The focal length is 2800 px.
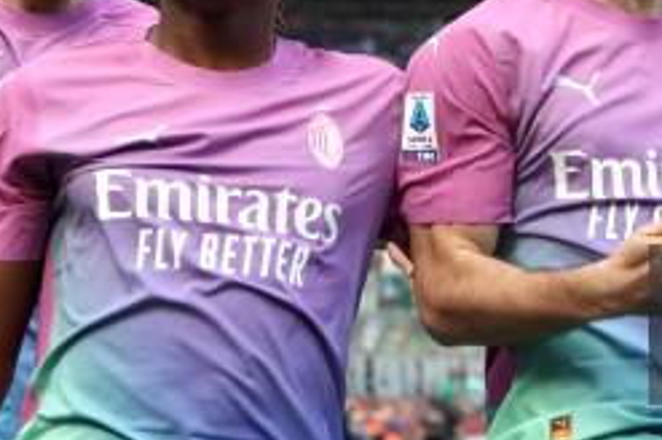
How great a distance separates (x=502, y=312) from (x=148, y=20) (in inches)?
81.4

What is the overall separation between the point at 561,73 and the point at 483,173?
0.27m

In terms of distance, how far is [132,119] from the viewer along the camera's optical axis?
16.3ft

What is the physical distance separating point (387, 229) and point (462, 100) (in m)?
0.29

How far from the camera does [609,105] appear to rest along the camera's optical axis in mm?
5185

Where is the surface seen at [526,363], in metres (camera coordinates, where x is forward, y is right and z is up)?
(5.17, 0.36, -0.27)

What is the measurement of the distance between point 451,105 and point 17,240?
2.69 ft

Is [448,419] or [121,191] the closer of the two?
[121,191]

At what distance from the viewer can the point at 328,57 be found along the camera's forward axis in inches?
207

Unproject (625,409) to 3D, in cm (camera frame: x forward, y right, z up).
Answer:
(507, 53, -34)

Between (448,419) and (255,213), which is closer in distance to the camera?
(255,213)

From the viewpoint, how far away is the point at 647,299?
15.4 ft

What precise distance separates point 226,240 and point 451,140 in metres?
0.49

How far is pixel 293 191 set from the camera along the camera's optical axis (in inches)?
195

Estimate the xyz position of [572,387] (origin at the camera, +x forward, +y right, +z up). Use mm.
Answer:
(5110, 440, -306)

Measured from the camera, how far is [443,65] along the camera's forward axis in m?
5.16

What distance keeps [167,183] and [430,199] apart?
50 cm

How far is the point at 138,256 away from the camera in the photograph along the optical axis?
4869 mm

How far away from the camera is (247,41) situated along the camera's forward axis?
16.8ft

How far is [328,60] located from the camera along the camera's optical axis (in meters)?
5.23
